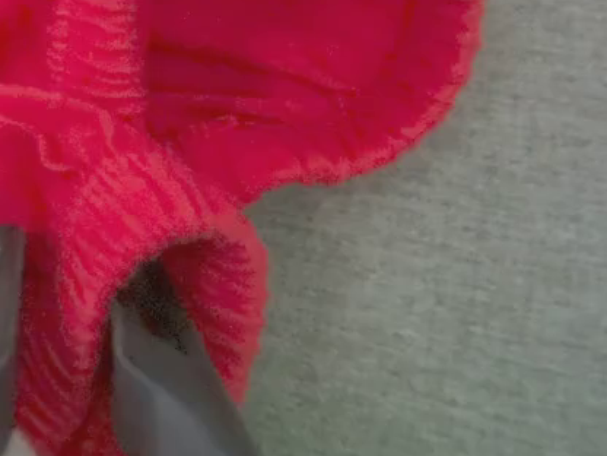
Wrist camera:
Operator: From the surface at (x=549, y=439), how far is the surface at (x=496, y=309)? No need to be exact.
Robot: 19 millimeters
Operator: I want to know how far the surface at (x=254, y=10) is from the camera. No need to be exact.
Robot: 118 millimeters
Operator: What distance separates the surface at (x=496, y=309) from the camera? No need to be exact.
Robot: 123 millimeters
